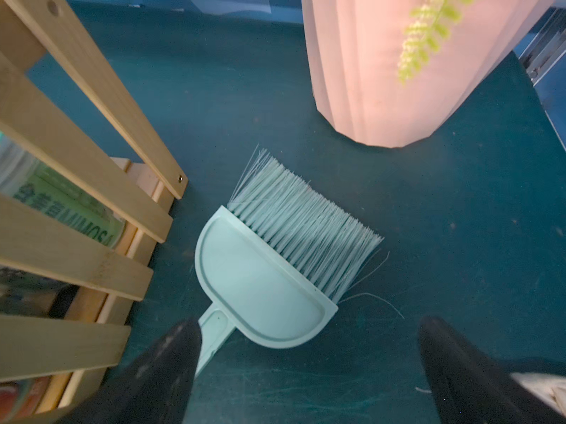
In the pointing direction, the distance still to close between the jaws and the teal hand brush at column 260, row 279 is 7 centimetres.
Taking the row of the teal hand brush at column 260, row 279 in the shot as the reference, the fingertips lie below it.
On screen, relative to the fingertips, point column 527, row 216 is higher.
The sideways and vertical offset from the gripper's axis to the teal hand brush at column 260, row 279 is 4 centimetres to the left and 4 centimetres down.
